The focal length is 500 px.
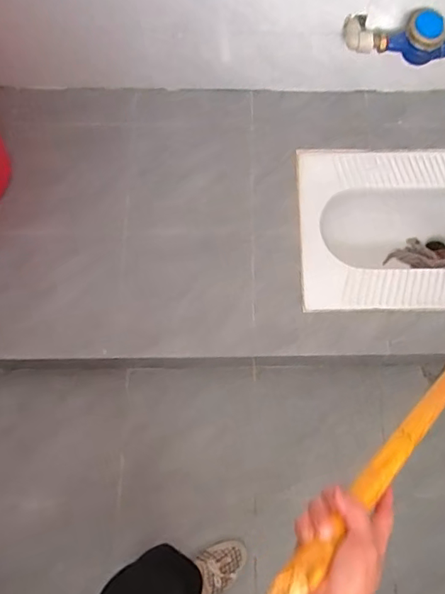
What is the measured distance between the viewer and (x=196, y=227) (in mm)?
1255

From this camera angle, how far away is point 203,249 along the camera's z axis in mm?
1232

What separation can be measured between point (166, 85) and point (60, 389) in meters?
0.83

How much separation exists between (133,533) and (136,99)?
3.518 feet

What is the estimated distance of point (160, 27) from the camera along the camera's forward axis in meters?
1.21

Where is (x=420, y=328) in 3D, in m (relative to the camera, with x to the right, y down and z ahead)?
(0.455, 0.073, 1.106)

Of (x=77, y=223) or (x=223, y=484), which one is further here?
(x=77, y=223)

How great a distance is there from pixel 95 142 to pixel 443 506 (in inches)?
49.02

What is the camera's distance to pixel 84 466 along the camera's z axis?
1.22 meters

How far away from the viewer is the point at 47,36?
125.1 centimetres

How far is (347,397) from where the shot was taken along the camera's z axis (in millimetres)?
1178

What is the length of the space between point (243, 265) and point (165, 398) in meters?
0.38

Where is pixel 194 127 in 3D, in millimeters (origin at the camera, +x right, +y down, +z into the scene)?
(-68, -439, 1331)

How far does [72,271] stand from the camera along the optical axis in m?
1.25

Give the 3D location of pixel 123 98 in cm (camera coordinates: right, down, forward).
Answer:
(-25.5, -52.0, 137.0)

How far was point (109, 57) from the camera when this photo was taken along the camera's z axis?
1.30 m

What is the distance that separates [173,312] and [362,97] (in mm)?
764

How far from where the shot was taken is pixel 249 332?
1.14 meters

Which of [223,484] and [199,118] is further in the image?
[199,118]

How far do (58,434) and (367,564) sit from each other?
999 mm
